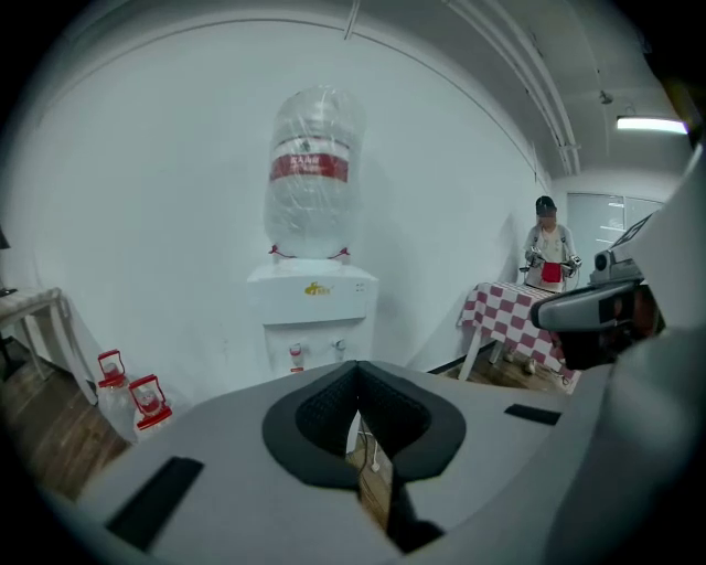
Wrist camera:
What's the distance from my viewpoint to point x=330, y=344? 41.9 centimeters
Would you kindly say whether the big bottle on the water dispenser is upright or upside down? Upside down
in the picture how much farther away point x=343, y=263 is than the dispenser at pixel x=313, y=300 13.4 centimeters
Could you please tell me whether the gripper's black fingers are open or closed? Closed at the tips
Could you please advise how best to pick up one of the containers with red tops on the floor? Lift it by its red handle
